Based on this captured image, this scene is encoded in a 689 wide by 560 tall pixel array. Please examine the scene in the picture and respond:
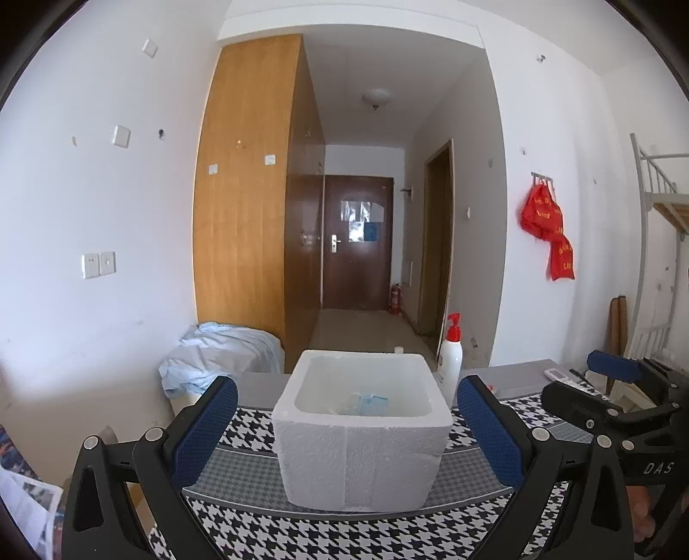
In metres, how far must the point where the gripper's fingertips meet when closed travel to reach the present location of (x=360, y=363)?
0.255

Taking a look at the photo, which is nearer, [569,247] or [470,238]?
[569,247]

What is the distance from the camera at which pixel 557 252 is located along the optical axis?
4.094 feet

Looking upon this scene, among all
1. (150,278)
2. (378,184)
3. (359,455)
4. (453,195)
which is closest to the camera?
(359,455)

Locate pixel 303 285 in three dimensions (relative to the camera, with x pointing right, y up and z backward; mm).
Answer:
(-360, 121, -2212)

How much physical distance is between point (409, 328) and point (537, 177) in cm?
239.5

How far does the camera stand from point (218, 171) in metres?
1.291

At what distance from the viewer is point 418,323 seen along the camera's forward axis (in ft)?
9.892

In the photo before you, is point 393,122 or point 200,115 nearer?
point 200,115

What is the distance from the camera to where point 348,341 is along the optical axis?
2.811 metres

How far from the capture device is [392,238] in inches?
152.28

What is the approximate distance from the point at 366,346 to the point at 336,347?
1.045ft

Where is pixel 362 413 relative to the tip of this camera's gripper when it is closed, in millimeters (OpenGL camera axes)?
(22, -121, -210)

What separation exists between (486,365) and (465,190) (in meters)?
1.301

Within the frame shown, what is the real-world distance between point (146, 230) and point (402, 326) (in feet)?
9.749

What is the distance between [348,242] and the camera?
3872 millimetres

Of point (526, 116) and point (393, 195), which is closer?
point (526, 116)

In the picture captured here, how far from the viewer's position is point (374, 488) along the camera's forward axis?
0.243 metres

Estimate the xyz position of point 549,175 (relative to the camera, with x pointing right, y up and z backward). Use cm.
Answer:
(131.7, 80.3, -120.2)

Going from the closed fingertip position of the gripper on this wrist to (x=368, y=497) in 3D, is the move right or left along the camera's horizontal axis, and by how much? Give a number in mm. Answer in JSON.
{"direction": "right", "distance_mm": 26}

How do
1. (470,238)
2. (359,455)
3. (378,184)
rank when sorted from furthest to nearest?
1. (378,184)
2. (470,238)
3. (359,455)

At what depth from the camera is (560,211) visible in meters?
1.165

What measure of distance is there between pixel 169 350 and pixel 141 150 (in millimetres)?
1020

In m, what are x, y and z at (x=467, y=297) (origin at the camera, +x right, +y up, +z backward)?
(0.900, 0.020, -1.844)

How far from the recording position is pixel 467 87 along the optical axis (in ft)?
4.671

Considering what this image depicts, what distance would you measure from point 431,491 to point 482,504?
3.10 inches

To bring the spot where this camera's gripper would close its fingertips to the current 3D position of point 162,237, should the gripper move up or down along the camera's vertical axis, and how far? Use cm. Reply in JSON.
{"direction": "up", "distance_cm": 34.7}
